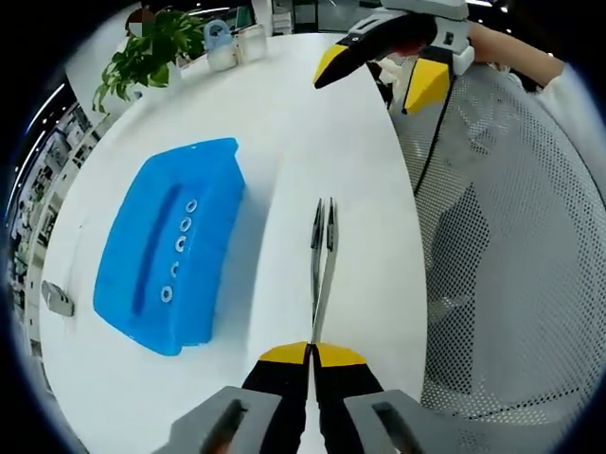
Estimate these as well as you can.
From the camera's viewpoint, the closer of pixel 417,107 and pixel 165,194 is pixel 417,107.
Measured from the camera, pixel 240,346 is 12.7 cm away.
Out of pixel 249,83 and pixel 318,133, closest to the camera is pixel 318,133.
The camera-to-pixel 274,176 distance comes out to 18.7 cm.
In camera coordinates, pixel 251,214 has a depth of 17.0 cm.
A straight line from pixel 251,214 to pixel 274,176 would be 4.7 cm long.
